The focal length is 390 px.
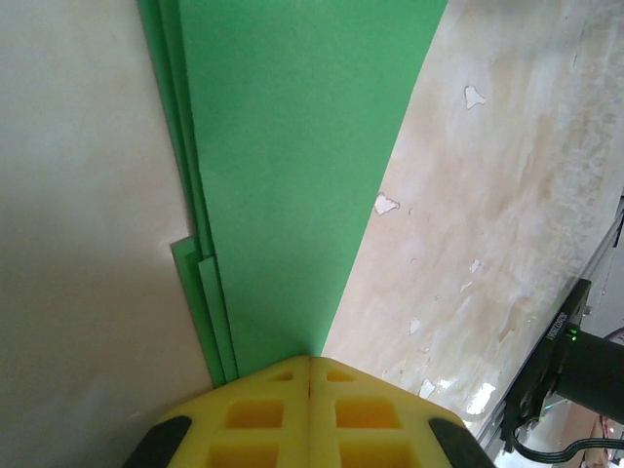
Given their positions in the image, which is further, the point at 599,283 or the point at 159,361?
the point at 599,283

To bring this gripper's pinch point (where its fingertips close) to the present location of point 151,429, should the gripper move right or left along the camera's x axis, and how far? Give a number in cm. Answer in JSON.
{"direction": "left", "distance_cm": 2.6}

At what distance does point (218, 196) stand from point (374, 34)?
0.152 ft

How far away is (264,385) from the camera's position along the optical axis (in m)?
0.076

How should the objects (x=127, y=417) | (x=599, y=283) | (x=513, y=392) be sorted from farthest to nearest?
(x=599, y=283) → (x=513, y=392) → (x=127, y=417)

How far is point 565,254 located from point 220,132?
328 mm

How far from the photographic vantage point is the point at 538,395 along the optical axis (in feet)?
1.037

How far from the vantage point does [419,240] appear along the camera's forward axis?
12.1cm

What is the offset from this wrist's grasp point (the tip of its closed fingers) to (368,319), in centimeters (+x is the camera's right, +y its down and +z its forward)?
(1.7, -1.0, 1.7)

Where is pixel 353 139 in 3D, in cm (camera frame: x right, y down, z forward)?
(1.0, -2.1, 8.2)

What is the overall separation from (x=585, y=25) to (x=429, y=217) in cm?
15.2

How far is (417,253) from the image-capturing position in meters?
0.122

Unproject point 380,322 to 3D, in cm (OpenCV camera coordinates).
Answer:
(2.3, 2.6, 11.7)

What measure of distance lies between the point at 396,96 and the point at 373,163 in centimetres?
1.6

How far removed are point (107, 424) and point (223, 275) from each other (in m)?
0.030

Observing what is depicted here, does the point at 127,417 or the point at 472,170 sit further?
the point at 472,170

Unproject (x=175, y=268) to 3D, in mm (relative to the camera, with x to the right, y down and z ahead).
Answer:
(-21, 5, 63)

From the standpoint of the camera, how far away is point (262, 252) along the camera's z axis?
0.073 m

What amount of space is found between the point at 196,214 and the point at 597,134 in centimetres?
31.3

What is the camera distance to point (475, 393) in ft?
0.708

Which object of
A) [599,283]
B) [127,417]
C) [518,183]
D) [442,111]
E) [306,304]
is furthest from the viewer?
[599,283]

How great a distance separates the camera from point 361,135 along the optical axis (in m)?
0.084

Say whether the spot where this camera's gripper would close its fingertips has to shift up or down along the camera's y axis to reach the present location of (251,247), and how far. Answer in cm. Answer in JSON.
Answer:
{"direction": "up", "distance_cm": 3.2}

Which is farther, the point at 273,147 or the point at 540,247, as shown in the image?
the point at 540,247

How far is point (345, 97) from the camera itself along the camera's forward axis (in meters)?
0.077

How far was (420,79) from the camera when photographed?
98 millimetres

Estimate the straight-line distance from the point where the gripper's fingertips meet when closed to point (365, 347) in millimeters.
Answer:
26
